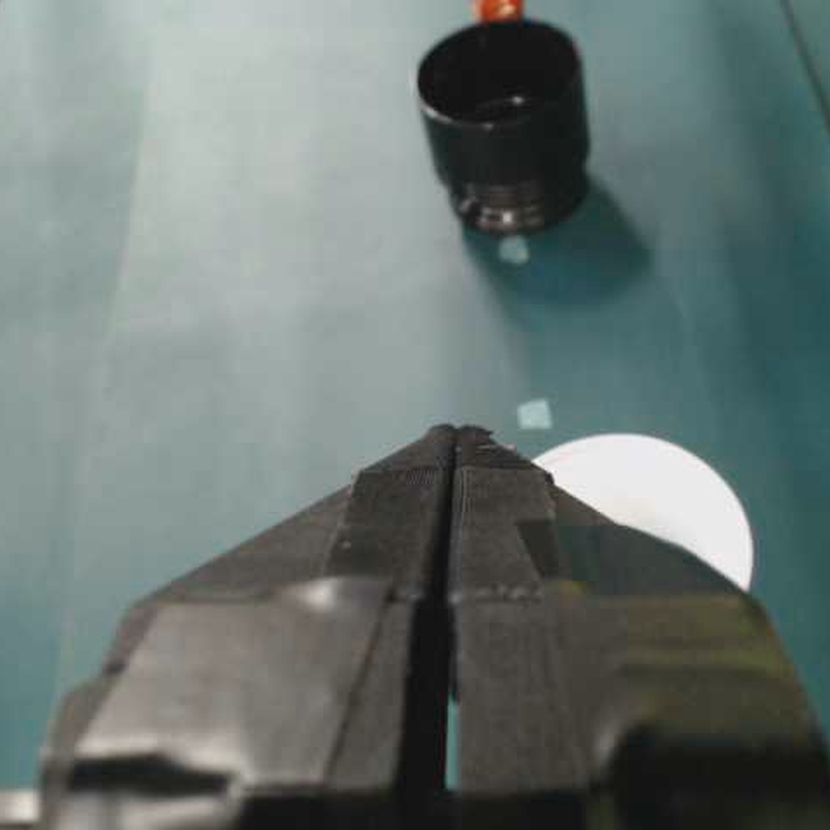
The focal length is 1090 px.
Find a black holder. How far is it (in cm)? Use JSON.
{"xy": [502, 95], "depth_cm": 51.5}
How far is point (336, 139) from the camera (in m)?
0.551
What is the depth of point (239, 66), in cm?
60.4
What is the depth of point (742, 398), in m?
0.418
